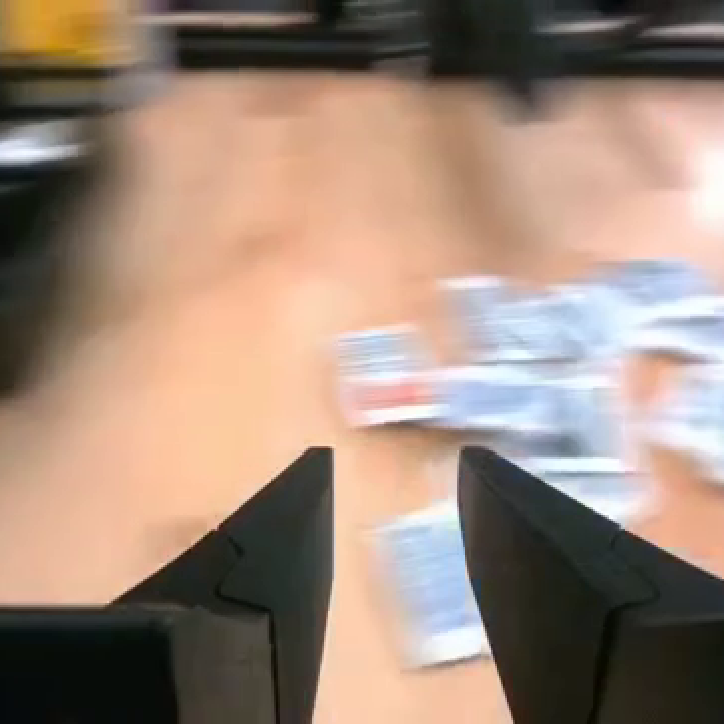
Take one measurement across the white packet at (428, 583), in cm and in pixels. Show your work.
Physical size ~ 4.8 cm
Edge pixels: (413, 513), (446, 660)
Size in pixels = sqrt((446 - 413)**2 + (660 - 513)**2) = 151 px
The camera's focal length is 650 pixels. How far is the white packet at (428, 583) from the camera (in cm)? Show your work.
Distance from the camera = focal length * physical size / size in pixels = 650 * 4.8 / 151 = 20.7 cm
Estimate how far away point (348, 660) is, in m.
0.18
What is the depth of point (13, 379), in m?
0.25
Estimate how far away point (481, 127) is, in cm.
47.6
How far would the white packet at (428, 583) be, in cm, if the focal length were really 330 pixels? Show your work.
Distance from the camera = focal length * physical size / size in pixels = 330 * 4.8 / 151 = 10.5 cm
